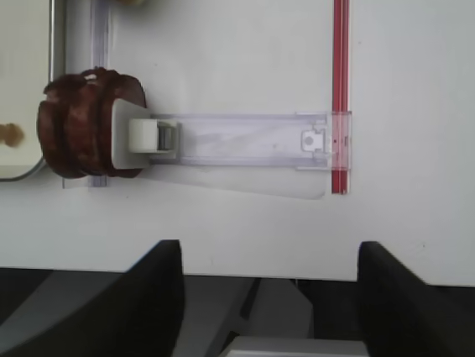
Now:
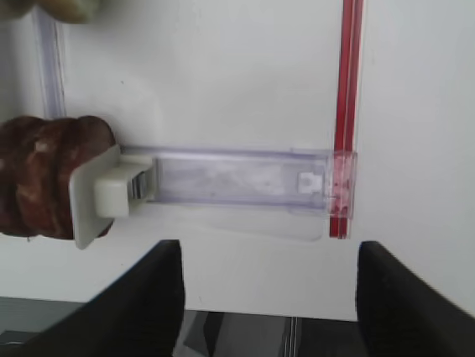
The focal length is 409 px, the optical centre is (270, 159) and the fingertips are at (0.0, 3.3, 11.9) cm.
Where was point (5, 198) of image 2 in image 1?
[55, 124]
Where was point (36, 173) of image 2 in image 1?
[86, 97]
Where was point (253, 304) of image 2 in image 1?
[262, 266]
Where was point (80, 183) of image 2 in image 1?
[119, 117]
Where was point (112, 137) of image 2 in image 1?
[145, 101]
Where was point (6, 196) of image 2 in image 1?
[56, 123]
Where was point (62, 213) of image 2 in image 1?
[101, 137]
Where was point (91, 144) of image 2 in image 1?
[130, 94]
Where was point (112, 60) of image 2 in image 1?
[151, 46]
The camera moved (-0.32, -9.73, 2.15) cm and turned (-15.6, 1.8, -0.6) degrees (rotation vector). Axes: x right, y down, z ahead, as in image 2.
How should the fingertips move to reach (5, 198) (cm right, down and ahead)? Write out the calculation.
In image 1: (55, 124)
Lens distortion: small
With the camera's turn undone = (55, 124) rotated by (15.6, -1.8, 0.6) degrees = (25, 2)
Disparity in y = 2 - 198 = -196 px
Pixels from centre = 2 - 159 = -157 px
Depth = (focal length * move down - pixels from centre * move ahead) / disparity = (409 * (-9.73) - (-157) * 2.15) / (-196) = (-3979.57 - (-337.55)) / (-196) = -3642.02 / (-196) = 18.6 cm
Right of the camera ~ -11.9 cm
Down from the camera ~ 1.8 cm
Offset = (right, down, depth) - fingertips = (-11.9, 1.8, 18.6) - (0.0, 3.3, 11.9) = (-11.9, -1.5, 6.7) cm
If I closed now, would that point be between the fingertips? no
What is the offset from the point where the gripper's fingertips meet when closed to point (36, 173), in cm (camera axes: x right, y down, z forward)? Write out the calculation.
In image 1: (86, 97)
Lens distortion: small
With the camera's turn undone = (86, 97) rotated by (15.6, -1.8, 0.6) degrees = (55, -29)
Disparity in y = -29 - 173 = -202 px
Pixels from centre = -29 - 159 = -188 px
Depth = (focal length * move down - pixels from centre * move ahead) / disparity = (409 * (-9.73) - (-188) * 2.15) / (-202) = (-3979.57 - (-404.2)) / (-202) = -3575.37 / (-202) = 17.7 cm
Right of the camera = (x - centre x) * depth / focal length = (36 - 270) * 17.7 / 409 = -10.1 cm
Down from the camera = (y - centre y) * depth / focal length = (173 - 159) * 17.7 / 409 = 0.6 cm
Offset = (right, down, depth) - fingertips = (-10.1, 0.6, 17.7) - (0.0, 3.3, 11.9) = (-10.1, -2.7, 5.8) cm
If I closed now, would that point be between the fingertips? no
